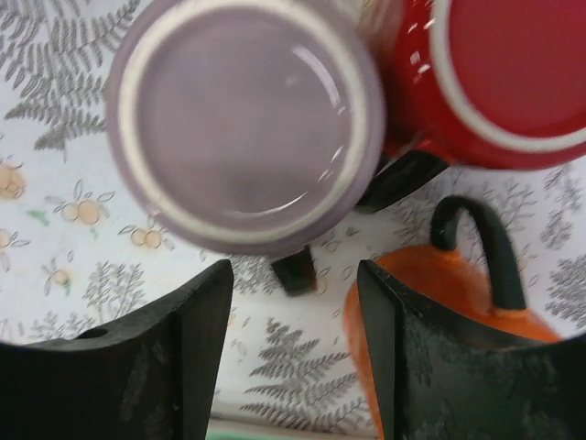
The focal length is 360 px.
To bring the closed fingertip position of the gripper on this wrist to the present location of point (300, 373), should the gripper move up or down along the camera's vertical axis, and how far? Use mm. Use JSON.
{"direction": "down", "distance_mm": 73}

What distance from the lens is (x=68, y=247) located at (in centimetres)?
19.7

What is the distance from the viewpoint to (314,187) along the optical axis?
0.106 m

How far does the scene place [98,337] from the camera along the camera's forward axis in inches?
2.81

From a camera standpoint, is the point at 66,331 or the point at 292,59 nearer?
the point at 292,59

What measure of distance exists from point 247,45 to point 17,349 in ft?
0.285

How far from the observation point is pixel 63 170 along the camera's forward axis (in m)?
0.187

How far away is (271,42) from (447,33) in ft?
0.158

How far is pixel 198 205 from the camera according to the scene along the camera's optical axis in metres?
0.107

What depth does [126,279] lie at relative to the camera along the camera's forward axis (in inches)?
7.97

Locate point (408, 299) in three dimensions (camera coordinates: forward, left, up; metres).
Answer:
(0.098, -0.031, -0.021)

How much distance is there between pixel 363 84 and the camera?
0.325 feet

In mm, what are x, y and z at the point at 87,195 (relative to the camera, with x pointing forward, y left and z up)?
(190, 112, 15)

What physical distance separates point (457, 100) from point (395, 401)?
0.085 metres

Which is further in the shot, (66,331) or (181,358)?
(66,331)

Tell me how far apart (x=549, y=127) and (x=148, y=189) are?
11.9 cm

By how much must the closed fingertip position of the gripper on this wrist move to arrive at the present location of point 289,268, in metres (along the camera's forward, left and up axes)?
(-0.022, 0.001, 0.004)

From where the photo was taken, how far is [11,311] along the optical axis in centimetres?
20.5

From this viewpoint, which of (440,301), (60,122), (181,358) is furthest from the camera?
(60,122)

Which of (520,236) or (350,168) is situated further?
(520,236)

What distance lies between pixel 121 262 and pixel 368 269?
0.469ft

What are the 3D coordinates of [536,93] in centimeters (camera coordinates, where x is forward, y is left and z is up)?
(10.2, -6.9, 3.8)

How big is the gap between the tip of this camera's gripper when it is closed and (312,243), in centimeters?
5.3

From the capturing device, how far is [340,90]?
0.326 ft

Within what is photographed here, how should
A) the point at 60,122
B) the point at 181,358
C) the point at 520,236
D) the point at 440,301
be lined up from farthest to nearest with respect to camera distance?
the point at 520,236 → the point at 60,122 → the point at 440,301 → the point at 181,358

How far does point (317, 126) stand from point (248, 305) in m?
0.134

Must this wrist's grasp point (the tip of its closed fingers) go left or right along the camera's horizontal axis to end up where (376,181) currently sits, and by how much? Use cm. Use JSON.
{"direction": "right", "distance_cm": 3.2}
